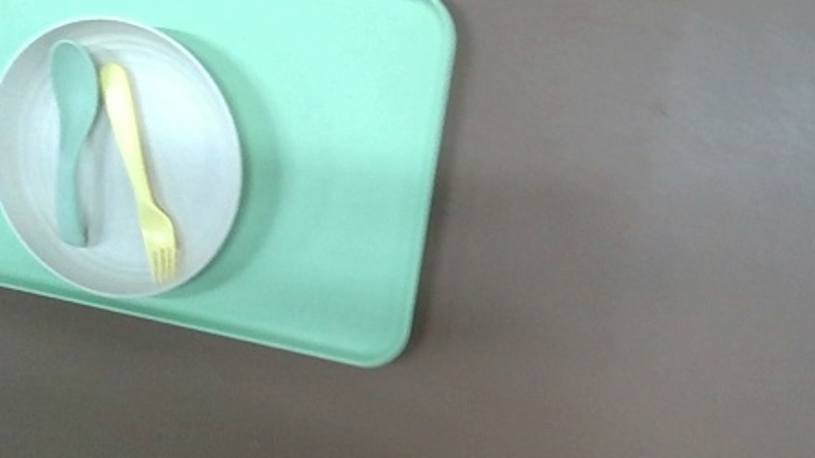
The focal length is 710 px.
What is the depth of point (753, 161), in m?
0.461
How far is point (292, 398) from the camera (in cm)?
53.9
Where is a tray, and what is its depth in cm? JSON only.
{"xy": [329, 64], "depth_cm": 48.7}
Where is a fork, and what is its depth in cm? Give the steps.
Pixel: (159, 232)
Opposite edges: (111, 64), (170, 277)
Apparent size = √((170 - 111)² + (277 - 64)²) = 221 px
Physical size ≈ 15.7 cm
Distance from the camera = focal length × physical size / apparent size = 710 × 15.7 / 221 = 50.4 cm
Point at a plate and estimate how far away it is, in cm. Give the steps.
Pixel: (186, 123)
Opposite edges: (114, 19), (114, 296)
Apparent size = 296 - 19 = 277 px
Physical size ≈ 19.9 cm
Distance from the camera = focal length × physical size / apparent size = 710 × 19.9 / 277 = 51.0 cm
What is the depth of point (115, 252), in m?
0.531
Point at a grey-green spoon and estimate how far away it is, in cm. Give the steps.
Pixel: (73, 68)
Opposite edges: (73, 42), (81, 244)
Apparent size = √((81 - 73)² + (244 - 42)²) = 202 px
Physical size ≈ 14.4 cm
Distance from the camera = focal length × physical size / apparent size = 710 × 14.4 / 202 = 50.6 cm
